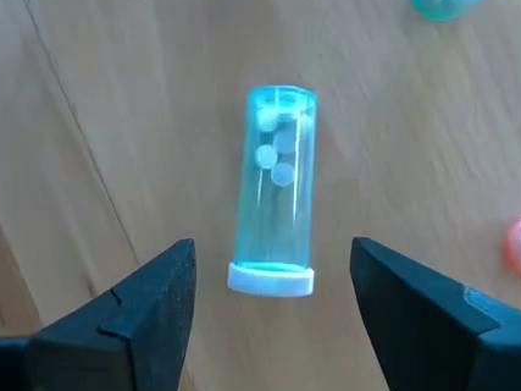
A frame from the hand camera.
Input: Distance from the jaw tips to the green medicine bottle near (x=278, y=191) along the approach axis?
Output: approximately 2.9 cm
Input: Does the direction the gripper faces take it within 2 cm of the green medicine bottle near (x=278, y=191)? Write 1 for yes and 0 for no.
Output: 1
